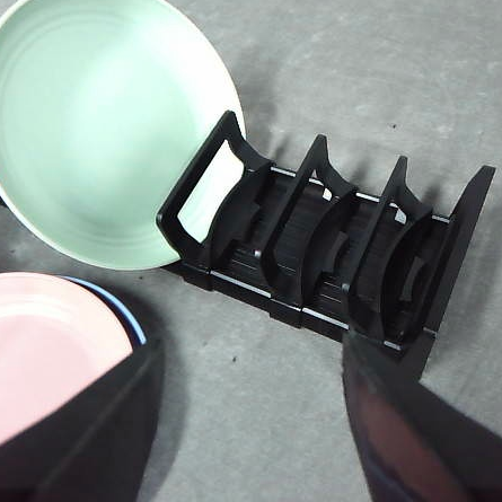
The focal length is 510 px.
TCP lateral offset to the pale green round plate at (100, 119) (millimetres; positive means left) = 108
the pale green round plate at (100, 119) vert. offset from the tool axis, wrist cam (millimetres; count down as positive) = -14
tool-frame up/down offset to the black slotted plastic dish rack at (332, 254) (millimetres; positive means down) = 77
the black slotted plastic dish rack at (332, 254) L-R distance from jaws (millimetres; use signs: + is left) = -59
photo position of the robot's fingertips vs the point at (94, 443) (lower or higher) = higher
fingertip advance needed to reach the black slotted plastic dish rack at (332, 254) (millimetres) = 231
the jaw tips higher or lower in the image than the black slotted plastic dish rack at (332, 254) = lower
